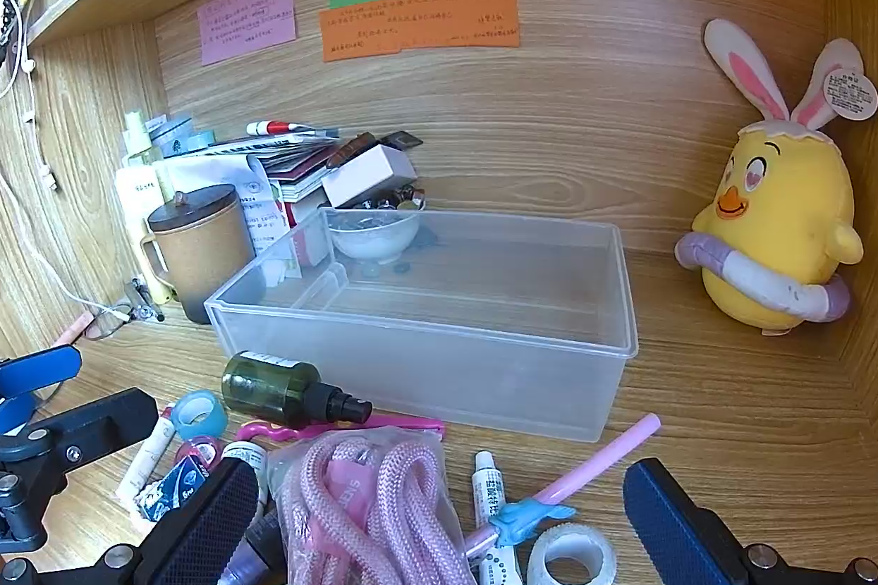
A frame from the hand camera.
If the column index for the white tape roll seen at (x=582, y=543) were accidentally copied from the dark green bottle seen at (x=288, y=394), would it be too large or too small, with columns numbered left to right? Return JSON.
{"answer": "too small"}
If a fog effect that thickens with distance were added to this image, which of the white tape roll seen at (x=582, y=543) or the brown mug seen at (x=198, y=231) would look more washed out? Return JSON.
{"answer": "the brown mug"}
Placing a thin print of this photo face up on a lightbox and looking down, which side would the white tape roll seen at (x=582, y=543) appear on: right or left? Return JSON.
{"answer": "right"}
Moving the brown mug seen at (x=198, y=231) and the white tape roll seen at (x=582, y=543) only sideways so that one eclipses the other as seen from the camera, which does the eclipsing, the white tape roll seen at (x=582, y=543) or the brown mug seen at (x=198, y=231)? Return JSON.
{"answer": "the white tape roll"}
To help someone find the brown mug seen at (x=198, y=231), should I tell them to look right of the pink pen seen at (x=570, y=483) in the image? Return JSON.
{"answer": "no"}
